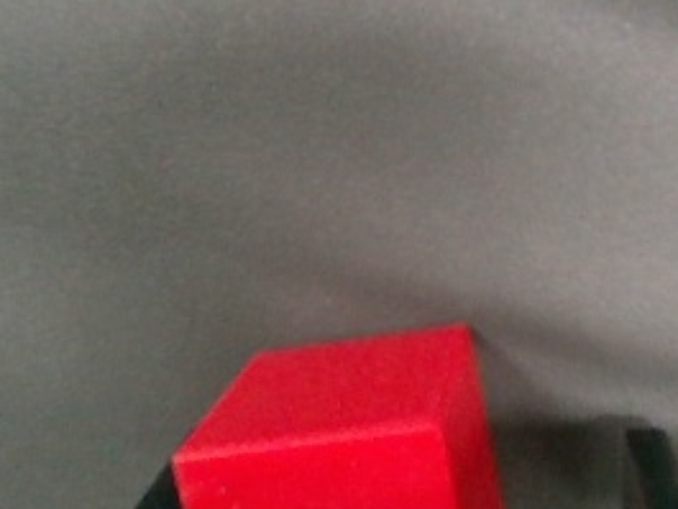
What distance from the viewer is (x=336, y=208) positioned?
15.9 cm

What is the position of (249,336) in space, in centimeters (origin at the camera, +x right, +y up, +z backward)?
(-1.4, -1.3, -16.7)

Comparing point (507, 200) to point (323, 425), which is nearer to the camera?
point (323, 425)

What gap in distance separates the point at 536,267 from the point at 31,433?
3.52 inches

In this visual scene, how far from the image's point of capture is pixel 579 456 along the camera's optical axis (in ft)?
0.530

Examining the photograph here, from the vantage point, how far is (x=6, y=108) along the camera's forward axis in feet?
0.540

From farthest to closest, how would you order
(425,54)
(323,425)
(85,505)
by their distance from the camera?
(85,505), (425,54), (323,425)

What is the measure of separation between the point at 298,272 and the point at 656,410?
0.202 ft

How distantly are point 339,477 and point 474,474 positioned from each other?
0.024m

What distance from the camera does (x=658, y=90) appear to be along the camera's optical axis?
0.474ft

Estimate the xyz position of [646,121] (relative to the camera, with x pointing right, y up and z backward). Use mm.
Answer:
(47, 20, -146)

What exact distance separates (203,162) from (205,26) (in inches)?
0.84

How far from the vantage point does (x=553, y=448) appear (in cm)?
16.2

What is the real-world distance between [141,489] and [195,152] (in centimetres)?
5.9

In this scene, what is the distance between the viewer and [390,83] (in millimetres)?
152

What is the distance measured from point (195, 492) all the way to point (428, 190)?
56 millimetres

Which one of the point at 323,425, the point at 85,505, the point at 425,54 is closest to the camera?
the point at 323,425

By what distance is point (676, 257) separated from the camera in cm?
15.0

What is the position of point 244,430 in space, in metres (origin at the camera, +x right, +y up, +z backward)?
(-0.012, -0.022, -0.132)

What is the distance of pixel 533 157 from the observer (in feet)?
0.494

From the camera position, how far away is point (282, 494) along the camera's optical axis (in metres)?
0.127

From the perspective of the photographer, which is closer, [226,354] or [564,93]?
[564,93]
